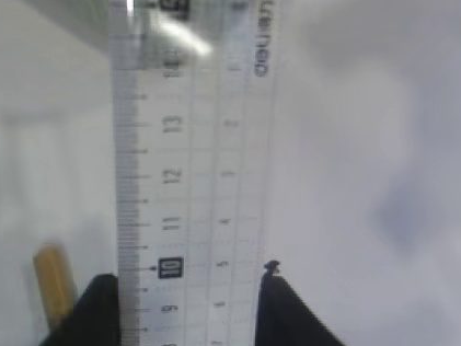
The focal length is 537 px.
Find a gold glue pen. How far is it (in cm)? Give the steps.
Position in the image: (54, 282)
Edge pixels: (40, 289), (73, 282)
Size in the image = √((73 - 40)² + (289 - 282)²) = 34 px
True size ≈ 1.7 cm
Distance from the camera = focal length · true size / size in the image = 537 · 1.7 / 34 = 26.8 cm
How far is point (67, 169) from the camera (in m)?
0.292
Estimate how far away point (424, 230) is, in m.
0.284
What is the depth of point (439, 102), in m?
0.306
